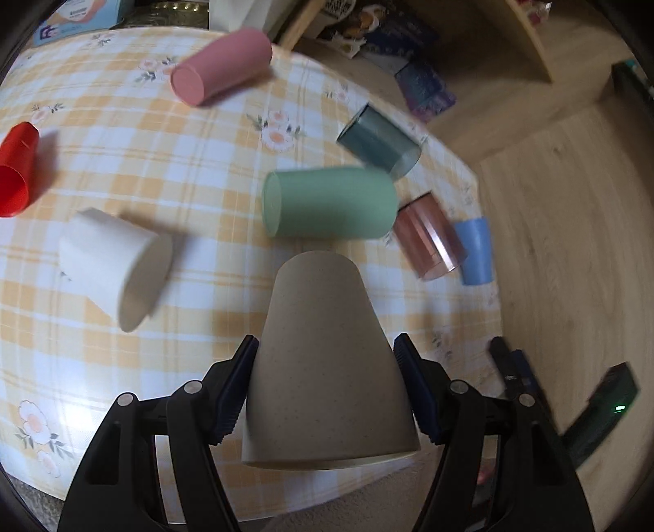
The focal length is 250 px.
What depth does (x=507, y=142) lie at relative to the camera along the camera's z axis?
43.3 cm

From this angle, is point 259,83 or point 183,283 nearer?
point 183,283

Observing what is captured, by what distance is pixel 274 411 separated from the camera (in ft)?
0.226

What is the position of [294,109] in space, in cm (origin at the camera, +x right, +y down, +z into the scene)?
(-3.8, -20.4, 26.7)

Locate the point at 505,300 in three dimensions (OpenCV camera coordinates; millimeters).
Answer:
(408, 65, 463)

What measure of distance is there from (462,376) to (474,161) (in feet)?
1.719

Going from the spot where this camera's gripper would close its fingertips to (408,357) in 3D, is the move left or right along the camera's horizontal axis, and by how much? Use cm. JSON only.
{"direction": "right", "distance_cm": 3.3}

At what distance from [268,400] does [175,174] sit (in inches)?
7.67

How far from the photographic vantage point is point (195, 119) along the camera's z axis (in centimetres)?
19.4

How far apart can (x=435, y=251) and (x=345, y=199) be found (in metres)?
0.136

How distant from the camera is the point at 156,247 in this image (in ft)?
0.384

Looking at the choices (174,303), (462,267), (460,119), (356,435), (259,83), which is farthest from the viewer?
(460,119)

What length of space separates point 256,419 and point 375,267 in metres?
0.221

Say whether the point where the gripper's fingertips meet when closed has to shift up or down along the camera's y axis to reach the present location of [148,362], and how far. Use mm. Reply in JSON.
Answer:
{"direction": "down", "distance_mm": 29}

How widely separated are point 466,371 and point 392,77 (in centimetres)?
74.0

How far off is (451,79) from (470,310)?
581mm

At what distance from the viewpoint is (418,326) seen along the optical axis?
0.946 feet

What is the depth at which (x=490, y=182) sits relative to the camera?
50.6cm

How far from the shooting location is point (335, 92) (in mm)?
320

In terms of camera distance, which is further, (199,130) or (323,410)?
(199,130)

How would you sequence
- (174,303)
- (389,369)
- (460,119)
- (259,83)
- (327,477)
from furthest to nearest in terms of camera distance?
(460,119), (259,83), (327,477), (174,303), (389,369)

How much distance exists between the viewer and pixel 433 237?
0.262 m

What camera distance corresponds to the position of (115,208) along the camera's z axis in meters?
0.142

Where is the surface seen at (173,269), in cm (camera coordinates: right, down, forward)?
(-11.2, -0.2, 16.2)

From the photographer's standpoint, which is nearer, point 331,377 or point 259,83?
point 331,377

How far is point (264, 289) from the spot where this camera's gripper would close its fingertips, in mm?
86

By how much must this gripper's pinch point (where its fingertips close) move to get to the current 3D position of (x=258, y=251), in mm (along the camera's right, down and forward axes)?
(-55, -52, 73)
